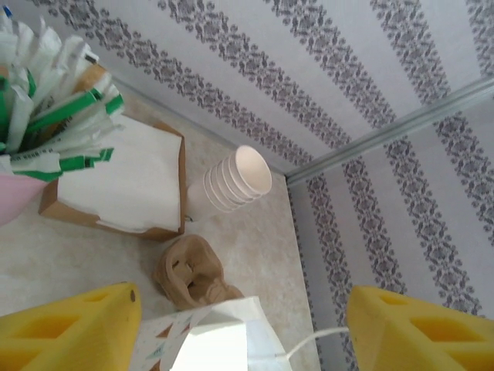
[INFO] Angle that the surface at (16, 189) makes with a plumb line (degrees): 2
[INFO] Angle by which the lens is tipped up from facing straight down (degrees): 57
